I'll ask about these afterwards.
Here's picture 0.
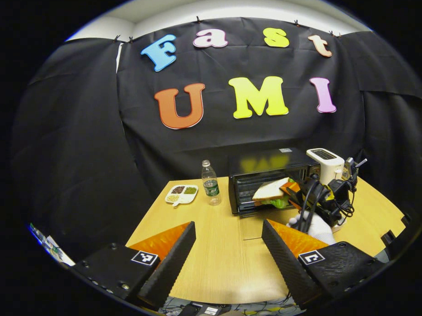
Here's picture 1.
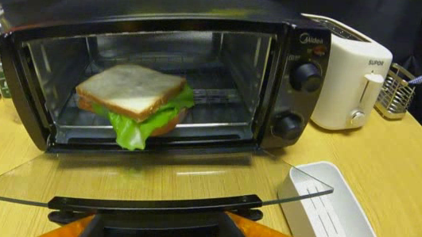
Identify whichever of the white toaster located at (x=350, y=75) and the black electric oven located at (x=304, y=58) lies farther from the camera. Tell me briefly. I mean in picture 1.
The white toaster is deeper.
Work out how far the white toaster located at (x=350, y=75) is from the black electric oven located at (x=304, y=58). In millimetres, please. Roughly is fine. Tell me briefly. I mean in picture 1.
Around 127 mm, point to point.
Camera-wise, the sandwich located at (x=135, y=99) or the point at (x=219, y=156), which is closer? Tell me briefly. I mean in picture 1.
I'd say the sandwich located at (x=135, y=99).
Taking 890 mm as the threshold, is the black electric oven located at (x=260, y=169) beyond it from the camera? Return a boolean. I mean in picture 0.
False
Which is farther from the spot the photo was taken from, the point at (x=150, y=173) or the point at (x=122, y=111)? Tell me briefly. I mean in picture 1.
I'd go with the point at (x=150, y=173).
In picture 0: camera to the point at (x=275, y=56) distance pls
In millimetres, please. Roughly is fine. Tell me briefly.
About 686 mm.
